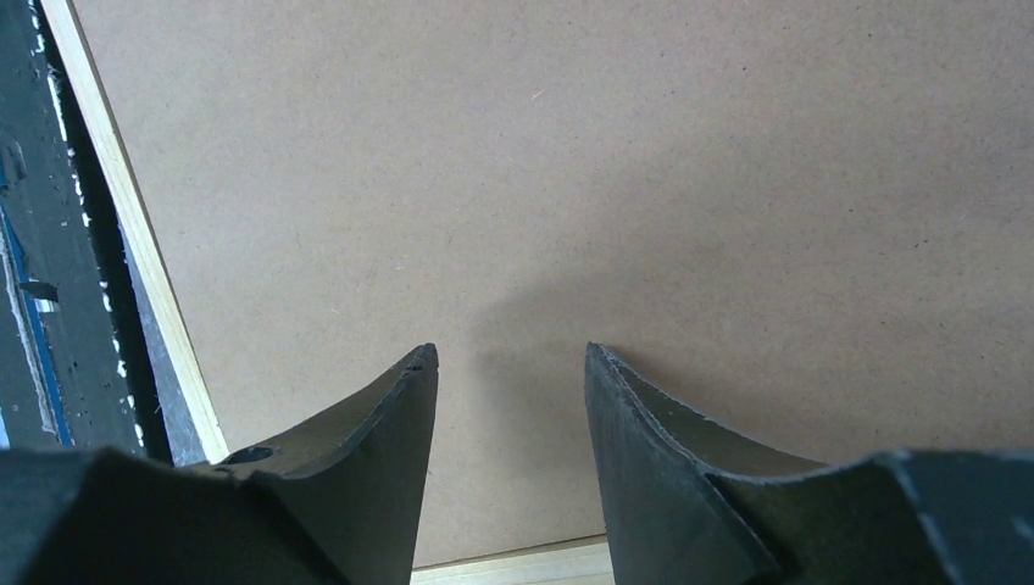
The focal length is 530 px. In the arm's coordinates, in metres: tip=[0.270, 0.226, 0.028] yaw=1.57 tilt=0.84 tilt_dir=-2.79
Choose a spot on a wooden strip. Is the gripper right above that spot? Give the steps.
Wooden strip: at (66, 27)
Spot straight below the gripper: (528, 344)
Error right in the picture ≈ -0.208 m
Error up in the picture ≈ 0.123 m
Picture right, in the arm's axes = (cos(yaw), sin(yaw)) = (cos(1.57), sin(1.57)) = (0.001, 1.000)
Picture up, in the arm's axes = (-sin(yaw), cos(yaw)) = (-1.000, 0.001)
Move = error right * picture right + error up * picture up = -0.208 * (0.001, 1.000) + 0.123 * (-1.000, 0.001) = (-0.123, -0.208) m
Target = tip + move = (0.270, 0.226) + (-0.123, -0.208) = (0.147, 0.018) m
Length of the move = sqrt((-0.123)^2 + (-0.208)^2) = 0.242 m
Lined up (within 0.02 m)? 0.242 >= 0.02, so no
